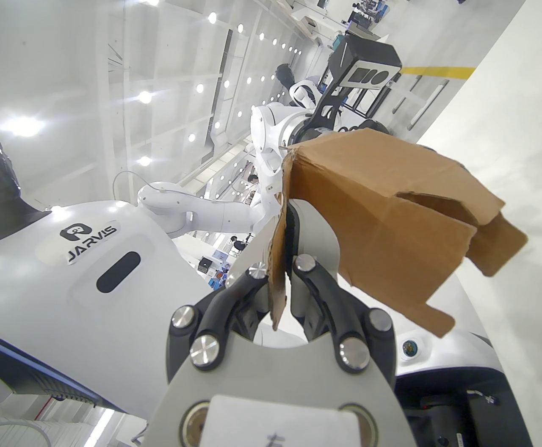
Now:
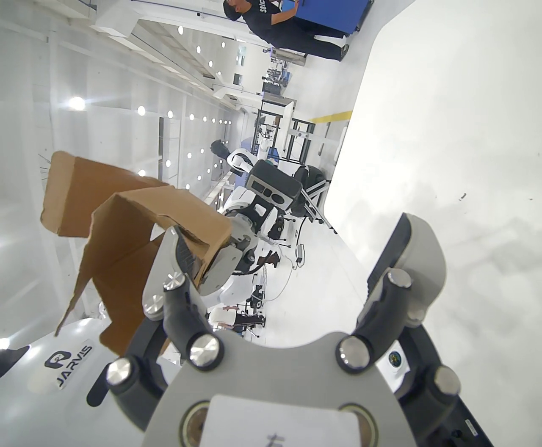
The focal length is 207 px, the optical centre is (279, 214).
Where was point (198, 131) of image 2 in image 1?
[264, 54]
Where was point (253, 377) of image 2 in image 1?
on the gripper
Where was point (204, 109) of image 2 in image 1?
[277, 30]
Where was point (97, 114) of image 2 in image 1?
[169, 13]
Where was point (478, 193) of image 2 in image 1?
out of view
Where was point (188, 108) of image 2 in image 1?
[260, 26]
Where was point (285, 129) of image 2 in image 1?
hidden
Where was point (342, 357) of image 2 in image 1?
on the gripper
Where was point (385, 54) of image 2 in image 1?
out of view
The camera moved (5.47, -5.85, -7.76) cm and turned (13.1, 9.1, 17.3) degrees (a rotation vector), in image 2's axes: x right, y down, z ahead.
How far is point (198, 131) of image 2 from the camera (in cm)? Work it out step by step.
In image 1: (264, 54)
Lens distortion: small
Corrected for the turn = (264, 54) rotated by (-13.1, -9.1, -17.3) degrees = (198, 129)
Parallax in y = 129 - 131 = -2 px, too small to triangulate
Depth ≈ 674.1 cm
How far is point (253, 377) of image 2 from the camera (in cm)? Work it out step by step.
In image 1: it moves with the camera, so can't triangulate
Depth ≈ 5.3 cm
